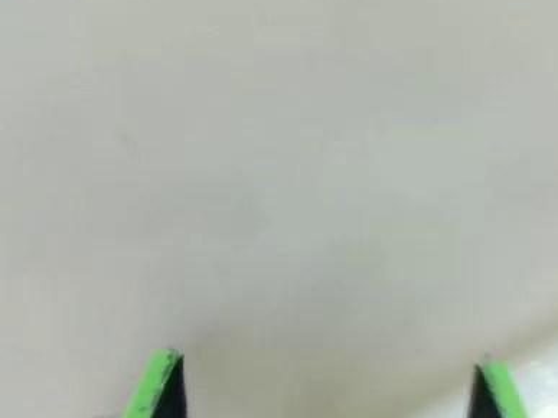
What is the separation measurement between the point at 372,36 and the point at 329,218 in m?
0.106

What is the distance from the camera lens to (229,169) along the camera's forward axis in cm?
28.5

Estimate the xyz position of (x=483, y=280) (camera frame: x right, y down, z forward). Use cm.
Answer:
(11.3, 3.9, 27.1)

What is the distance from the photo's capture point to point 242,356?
27.9 centimetres

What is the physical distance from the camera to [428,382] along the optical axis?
0.889ft

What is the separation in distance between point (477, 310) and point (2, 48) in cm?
33.8

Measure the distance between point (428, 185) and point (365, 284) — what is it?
6.4 cm

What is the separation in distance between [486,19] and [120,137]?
224 mm

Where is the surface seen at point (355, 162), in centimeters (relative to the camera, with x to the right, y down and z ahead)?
(4.1, -2.6, 28.0)

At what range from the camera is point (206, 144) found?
11.31 inches

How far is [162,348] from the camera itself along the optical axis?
28.3cm

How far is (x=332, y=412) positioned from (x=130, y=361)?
119mm

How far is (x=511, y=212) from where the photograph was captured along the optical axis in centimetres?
27.2

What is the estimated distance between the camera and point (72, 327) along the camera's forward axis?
28.8 centimetres

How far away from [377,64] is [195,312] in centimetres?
17.1

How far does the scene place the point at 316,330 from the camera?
0.277 m

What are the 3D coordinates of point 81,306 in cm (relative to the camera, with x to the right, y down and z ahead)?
(-11.6, 5.6, 28.8)

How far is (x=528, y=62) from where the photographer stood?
10.82 inches
